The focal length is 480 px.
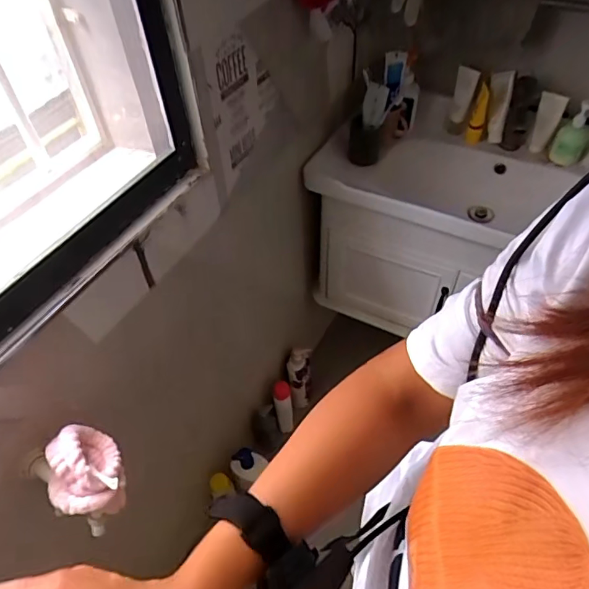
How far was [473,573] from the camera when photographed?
0.239m

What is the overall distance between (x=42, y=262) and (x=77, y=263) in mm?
52

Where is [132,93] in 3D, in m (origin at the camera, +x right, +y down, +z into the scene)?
(-0.276, -0.343, 0.824)

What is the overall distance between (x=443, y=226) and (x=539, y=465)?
894 millimetres

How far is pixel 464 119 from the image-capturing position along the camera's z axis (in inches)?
50.03

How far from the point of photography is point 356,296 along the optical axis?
138.3cm

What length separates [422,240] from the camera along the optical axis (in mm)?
1126

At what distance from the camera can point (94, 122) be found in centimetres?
88.1

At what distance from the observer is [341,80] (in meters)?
1.220

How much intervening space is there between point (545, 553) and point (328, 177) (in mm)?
995

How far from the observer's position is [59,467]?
2.038 feet

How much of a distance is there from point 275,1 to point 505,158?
2.348ft

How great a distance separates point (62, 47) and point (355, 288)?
2.899 feet

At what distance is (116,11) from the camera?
66.2cm

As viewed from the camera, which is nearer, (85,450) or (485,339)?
(485,339)

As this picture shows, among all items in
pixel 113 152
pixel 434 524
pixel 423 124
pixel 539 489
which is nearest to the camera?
pixel 539 489

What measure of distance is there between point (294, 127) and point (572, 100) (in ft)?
2.100

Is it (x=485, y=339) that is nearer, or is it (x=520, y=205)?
(x=485, y=339)

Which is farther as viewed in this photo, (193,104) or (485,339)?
(193,104)

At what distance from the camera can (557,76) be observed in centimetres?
107.0

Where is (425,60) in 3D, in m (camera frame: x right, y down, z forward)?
(0.329, -0.587, 1.217)

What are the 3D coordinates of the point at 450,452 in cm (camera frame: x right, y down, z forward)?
(8.9, 9.0, 27.7)

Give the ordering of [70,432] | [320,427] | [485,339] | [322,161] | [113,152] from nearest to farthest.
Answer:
[485,339] → [320,427] → [70,432] → [113,152] → [322,161]
